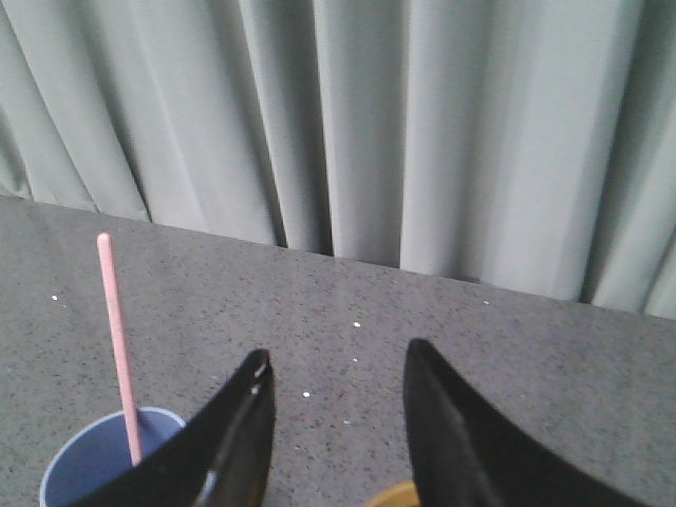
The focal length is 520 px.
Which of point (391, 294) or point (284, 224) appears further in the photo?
point (284, 224)

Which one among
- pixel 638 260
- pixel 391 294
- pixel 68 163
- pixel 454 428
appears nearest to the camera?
pixel 454 428

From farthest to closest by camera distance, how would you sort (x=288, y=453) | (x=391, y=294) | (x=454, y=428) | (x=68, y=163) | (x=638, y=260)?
(x=68, y=163) → (x=391, y=294) → (x=638, y=260) → (x=288, y=453) → (x=454, y=428)

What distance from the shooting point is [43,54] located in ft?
1.998

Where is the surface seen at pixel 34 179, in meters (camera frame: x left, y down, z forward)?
(0.448, -0.093, 0.783)

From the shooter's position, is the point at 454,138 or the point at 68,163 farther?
the point at 68,163

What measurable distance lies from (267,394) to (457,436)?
0.109 ft

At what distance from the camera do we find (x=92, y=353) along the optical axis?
1.690ft

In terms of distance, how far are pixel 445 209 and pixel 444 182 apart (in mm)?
32

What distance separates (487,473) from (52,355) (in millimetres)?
547

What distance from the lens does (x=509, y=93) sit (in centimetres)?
47.3

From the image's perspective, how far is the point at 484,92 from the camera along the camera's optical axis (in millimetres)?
488

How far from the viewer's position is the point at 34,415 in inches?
17.86

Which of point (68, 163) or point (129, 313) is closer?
point (129, 313)

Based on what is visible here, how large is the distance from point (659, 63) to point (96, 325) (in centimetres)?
57.3

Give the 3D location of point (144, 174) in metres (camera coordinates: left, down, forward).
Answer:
(0.256, -0.089, 0.703)

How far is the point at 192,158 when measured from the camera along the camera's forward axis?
624 mm

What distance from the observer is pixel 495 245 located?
554mm

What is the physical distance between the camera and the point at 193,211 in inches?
26.99

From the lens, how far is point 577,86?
1.387 feet

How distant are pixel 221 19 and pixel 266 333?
325mm

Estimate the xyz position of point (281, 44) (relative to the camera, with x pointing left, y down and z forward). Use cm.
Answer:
(5.4, -19.9, 52.9)

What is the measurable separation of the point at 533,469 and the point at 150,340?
20.05 inches
